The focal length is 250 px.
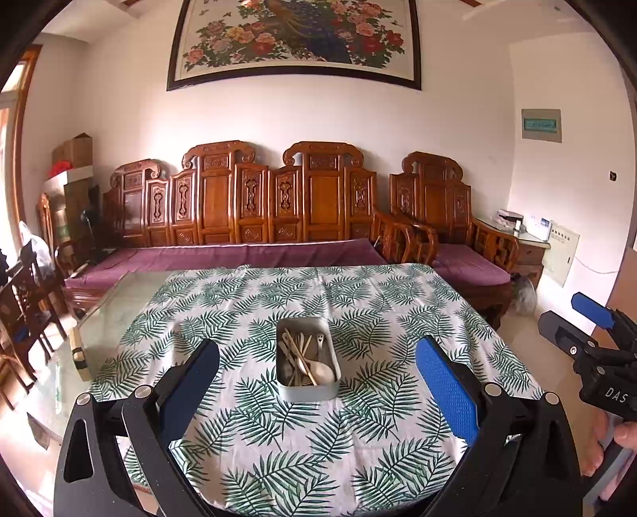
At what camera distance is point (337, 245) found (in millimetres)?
1478

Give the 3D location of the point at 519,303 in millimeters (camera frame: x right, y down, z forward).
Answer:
(1574, 257, 1423)

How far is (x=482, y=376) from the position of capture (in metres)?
0.451

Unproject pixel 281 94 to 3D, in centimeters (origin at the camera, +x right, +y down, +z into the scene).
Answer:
(-24.1, -116.1, 129.4)

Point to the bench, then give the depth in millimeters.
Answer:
(146,259), 1266 millimeters

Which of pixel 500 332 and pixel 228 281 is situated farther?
pixel 500 332

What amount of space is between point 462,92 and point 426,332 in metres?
1.923

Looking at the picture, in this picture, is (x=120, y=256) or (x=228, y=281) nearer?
(x=228, y=281)

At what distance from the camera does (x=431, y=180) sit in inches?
60.90

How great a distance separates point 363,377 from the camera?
0.487m

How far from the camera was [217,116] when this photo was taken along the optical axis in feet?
4.288

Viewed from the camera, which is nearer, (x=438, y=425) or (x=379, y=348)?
(x=438, y=425)

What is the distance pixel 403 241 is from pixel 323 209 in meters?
0.581

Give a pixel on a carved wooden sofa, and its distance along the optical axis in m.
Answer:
(247,206), 1.492 m

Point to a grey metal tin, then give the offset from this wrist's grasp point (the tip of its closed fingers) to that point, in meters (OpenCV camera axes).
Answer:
(306, 360), offset (-0.025, 0.161, 0.378)

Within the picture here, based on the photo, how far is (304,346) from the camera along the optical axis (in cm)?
56.7

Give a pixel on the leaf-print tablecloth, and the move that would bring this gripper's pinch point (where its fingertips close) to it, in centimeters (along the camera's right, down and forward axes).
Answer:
[358, 436], offset (7.1, 25.7, 22.4)

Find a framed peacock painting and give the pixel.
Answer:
(295, 40)

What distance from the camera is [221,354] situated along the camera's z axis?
0.526 metres

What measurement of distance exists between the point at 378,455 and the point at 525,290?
1869 millimetres

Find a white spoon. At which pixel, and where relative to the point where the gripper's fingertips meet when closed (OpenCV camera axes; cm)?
(322, 372), offset (0.9, 16.9, 33.2)

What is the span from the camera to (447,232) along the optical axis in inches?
64.19

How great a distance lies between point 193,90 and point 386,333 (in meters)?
1.856
